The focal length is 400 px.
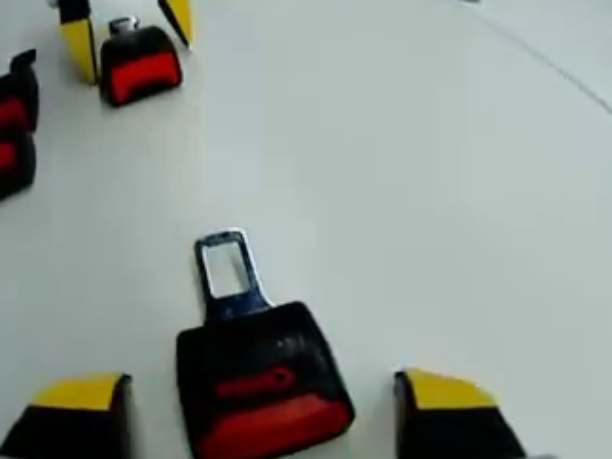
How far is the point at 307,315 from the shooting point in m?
0.120

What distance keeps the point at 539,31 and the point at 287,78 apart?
294 millimetres

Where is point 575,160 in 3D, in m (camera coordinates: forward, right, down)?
(0.211, 0.174, -0.039)

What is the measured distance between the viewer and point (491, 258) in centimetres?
16.8

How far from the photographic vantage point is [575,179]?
201 millimetres

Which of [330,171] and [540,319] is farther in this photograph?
[330,171]

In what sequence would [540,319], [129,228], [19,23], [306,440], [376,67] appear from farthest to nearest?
[19,23] → [376,67] → [129,228] → [540,319] → [306,440]

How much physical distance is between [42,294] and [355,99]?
7.99 inches

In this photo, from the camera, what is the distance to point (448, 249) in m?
0.171

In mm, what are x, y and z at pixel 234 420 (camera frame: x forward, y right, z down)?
(94, -17, 50)

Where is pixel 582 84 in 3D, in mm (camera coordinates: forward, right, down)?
(272, 248, -117)

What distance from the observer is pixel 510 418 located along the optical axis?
0.126m

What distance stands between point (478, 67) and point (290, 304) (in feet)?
0.816

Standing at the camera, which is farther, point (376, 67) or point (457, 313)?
point (376, 67)

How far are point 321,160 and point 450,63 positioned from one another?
0.150 metres

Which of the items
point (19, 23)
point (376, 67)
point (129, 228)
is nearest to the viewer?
point (129, 228)

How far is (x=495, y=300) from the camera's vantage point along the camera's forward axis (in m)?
0.156

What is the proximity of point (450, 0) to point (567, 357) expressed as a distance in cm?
36.7

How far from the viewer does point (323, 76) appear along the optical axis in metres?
0.250

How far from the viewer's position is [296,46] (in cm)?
27.6

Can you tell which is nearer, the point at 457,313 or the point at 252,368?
the point at 252,368

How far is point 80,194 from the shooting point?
0.606ft

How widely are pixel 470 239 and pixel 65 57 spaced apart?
34.0 centimetres
